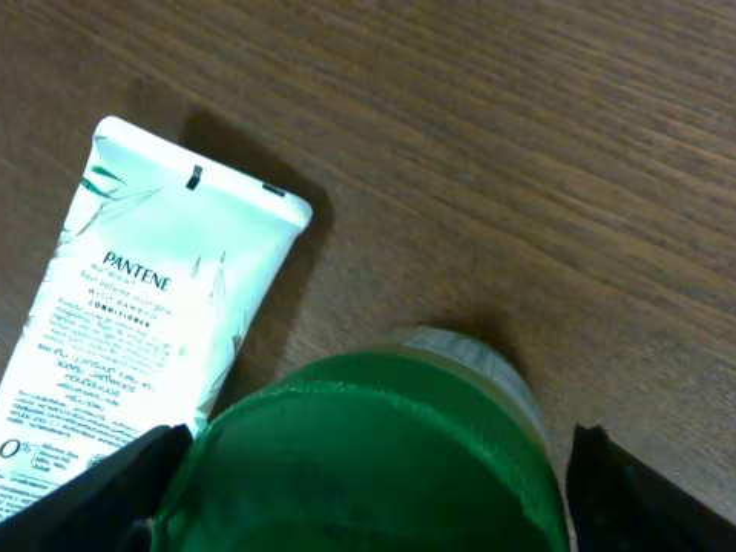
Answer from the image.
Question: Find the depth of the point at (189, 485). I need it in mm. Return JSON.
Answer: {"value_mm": 79}

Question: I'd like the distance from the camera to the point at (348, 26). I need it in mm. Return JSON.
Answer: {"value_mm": 161}

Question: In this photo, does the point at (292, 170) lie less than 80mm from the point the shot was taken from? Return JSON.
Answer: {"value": false}

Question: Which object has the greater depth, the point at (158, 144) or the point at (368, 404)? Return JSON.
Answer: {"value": "point at (158, 144)"}

